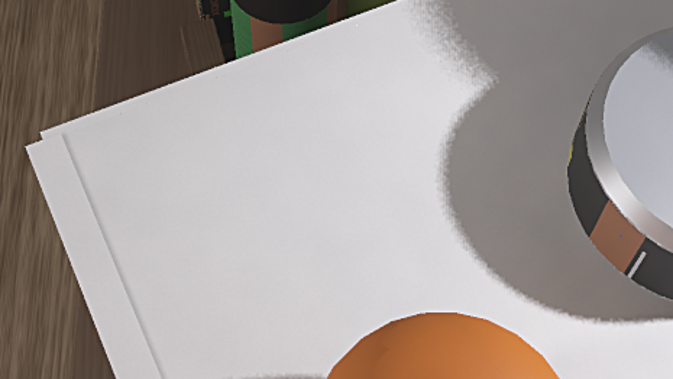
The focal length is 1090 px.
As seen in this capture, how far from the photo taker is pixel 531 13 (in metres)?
0.382

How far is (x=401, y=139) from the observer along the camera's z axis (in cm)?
35.6

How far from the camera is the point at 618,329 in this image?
1.070 feet

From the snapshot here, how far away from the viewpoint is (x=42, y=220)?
156.1cm

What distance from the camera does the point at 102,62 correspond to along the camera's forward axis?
2.355ft

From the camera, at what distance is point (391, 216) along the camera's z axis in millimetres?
343

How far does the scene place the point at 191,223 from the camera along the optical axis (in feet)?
1.116

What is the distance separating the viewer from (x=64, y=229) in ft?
1.109

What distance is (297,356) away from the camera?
320mm
